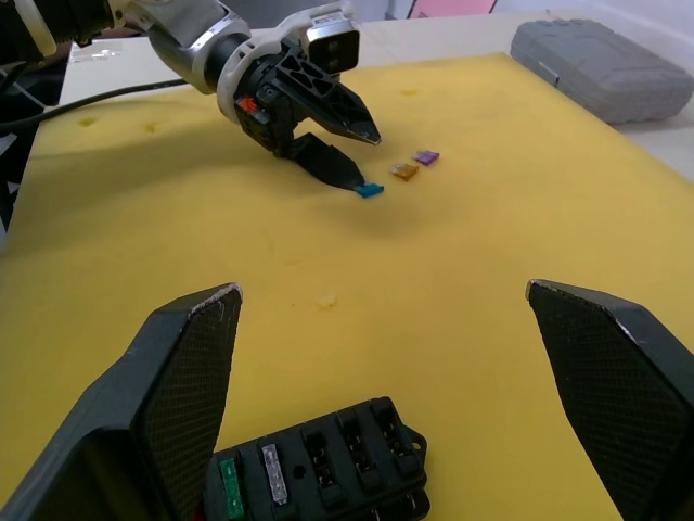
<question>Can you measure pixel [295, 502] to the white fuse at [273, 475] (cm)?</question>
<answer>About 1 cm apart.</answer>
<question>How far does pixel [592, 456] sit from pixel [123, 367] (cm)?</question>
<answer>It's about 8 cm.</answer>
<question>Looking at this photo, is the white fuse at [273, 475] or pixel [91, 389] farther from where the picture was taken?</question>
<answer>The white fuse at [273, 475] is further away.</answer>
